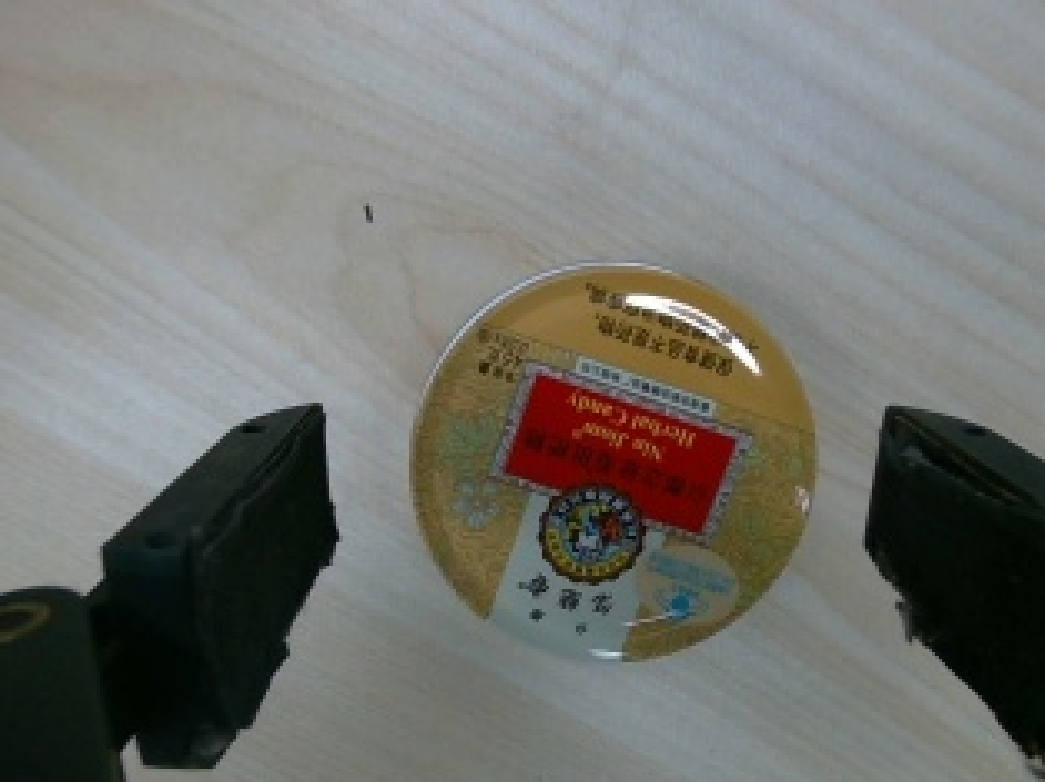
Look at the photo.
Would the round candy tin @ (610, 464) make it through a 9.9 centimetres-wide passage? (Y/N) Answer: Y
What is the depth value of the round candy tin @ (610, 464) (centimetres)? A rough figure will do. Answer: 12 centimetres or so.
